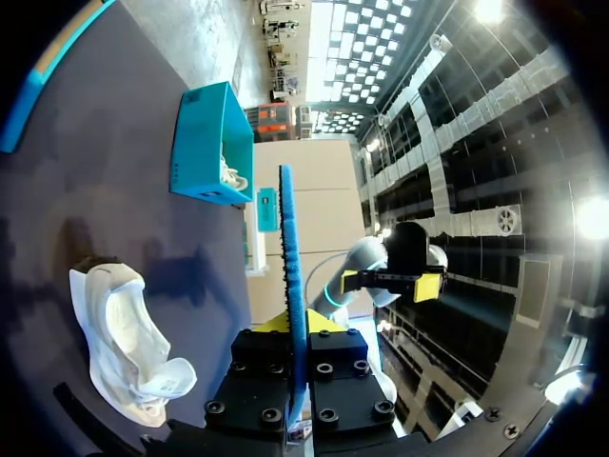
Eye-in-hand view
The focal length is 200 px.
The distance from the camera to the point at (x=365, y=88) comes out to 601 cm.
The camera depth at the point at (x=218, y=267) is 70 cm.
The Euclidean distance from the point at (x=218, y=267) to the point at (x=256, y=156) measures 227 cm.
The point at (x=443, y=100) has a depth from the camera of 342 cm.
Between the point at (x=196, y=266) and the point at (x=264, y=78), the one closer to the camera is the point at (x=196, y=266).
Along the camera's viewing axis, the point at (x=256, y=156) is 261 cm out.
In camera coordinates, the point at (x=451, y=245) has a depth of 405 cm.
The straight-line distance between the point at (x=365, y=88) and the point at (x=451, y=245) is 635 cm.
